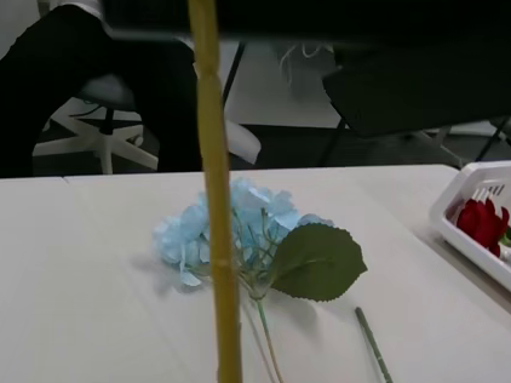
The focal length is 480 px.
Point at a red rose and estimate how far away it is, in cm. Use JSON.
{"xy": [483, 224], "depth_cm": 68.1}
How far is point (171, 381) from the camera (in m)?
0.364
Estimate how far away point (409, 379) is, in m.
0.459
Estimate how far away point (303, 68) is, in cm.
269.2
